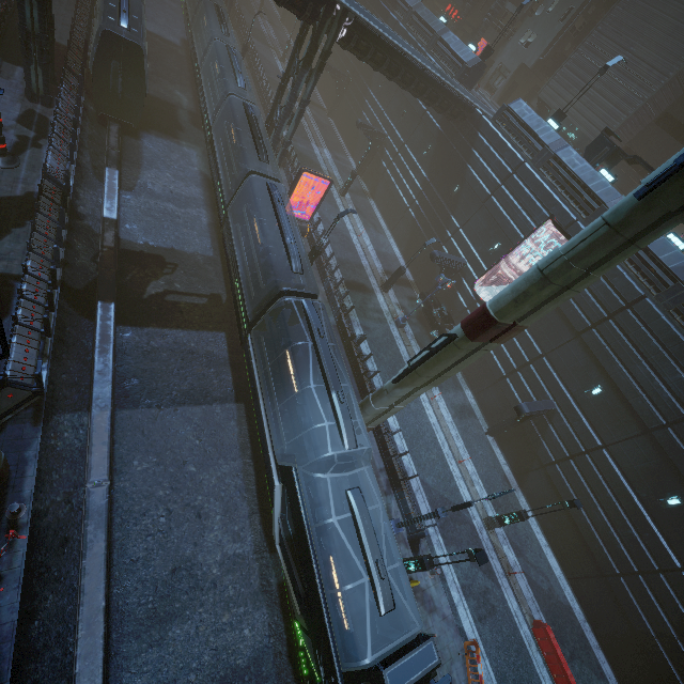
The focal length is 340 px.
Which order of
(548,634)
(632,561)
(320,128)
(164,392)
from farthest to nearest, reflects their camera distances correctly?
(320,128)
(632,561)
(548,634)
(164,392)

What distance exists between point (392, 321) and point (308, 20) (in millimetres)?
18944

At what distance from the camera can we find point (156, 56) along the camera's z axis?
3173 cm

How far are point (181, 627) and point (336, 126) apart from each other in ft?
160

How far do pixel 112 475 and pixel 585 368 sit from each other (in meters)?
24.3

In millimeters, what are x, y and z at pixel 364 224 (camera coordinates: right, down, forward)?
(2171, -11057, 32312)

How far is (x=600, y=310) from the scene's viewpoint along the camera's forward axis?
1952cm

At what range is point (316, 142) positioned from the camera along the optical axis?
37156mm

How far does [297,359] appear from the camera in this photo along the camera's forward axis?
48.6ft

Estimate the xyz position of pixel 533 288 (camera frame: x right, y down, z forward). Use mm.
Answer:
(5412, -1523, 9648)

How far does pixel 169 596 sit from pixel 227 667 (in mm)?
3016

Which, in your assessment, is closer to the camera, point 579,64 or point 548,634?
point 548,634

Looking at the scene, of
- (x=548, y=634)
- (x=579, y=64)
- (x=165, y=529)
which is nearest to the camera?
(x=165, y=529)

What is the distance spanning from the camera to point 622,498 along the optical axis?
18312 mm

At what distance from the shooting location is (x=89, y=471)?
11.9 m

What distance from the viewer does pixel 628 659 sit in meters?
17.9

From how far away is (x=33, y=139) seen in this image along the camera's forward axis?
1794 centimetres

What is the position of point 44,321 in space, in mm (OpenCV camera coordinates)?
(-10797, -756, 12406)

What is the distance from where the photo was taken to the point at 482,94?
36.1 metres

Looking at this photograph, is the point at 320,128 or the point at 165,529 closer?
the point at 165,529

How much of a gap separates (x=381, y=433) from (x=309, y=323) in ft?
26.8

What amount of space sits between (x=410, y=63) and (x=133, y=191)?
778 inches

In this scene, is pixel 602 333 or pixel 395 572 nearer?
pixel 395 572
